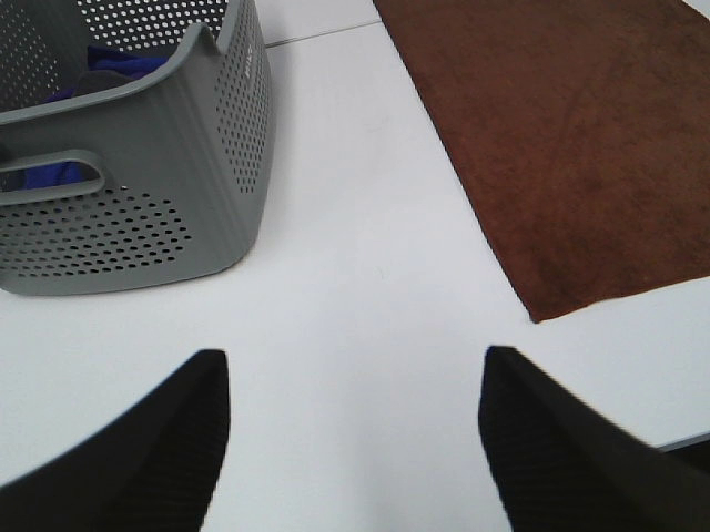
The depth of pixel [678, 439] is 0.340 m.
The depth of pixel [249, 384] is 0.402 m.
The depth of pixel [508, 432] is 0.103 m.
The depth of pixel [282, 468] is 0.360 m.
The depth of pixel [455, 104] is 0.573 m.
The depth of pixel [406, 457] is 0.354 m.
